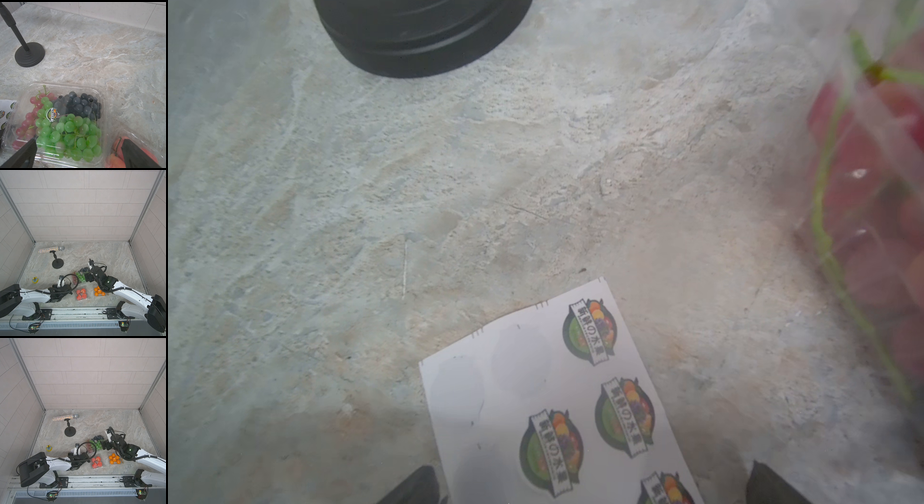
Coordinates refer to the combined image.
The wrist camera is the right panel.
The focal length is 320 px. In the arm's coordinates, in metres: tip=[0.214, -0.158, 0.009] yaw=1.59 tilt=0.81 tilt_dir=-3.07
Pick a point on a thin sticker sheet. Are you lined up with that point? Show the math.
Thin sticker sheet: at (545, 390)
Where the gripper would land if lowered straight down: (595, 472)
Offset right in the picture: about -0.017 m
Offset up in the picture: about 0.022 m
Picture right, in the arm's axes = (cos(yaw), sin(yaw)) = (cos(1.59), sin(1.59)) = (-0.019, 1.000)
Picture up, in the arm's axes = (-sin(yaw), cos(yaw)) = (-1.000, -0.019)
Move = offset right * picture right + offset up * picture up = -0.017 * (-0.019, 1.000) + 0.022 * (-1.000, -0.019) = (-0.022, -0.017) m
Goal = tip + move = (0.214, -0.158) + (-0.022, -0.017) = (0.192, -0.175) m
Length of the move = sqrt((-0.022)^2 + (-0.017)^2) = 0.028 m
Lined up (within 0.02 m)? 0.028 >= 0.02, so no
